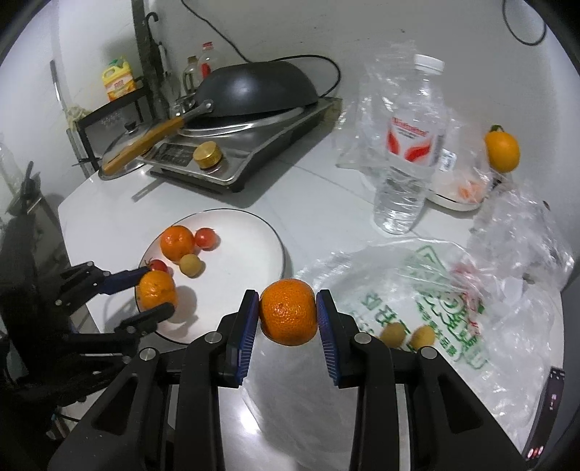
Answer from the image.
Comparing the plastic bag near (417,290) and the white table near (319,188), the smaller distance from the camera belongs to the plastic bag.
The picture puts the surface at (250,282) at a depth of 239 millimeters.
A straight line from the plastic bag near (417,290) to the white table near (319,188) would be 219 millimeters long.
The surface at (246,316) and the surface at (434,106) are 242 millimeters apart.
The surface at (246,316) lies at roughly 96 millimeters from the camera.
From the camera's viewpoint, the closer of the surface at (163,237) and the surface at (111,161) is the surface at (163,237).
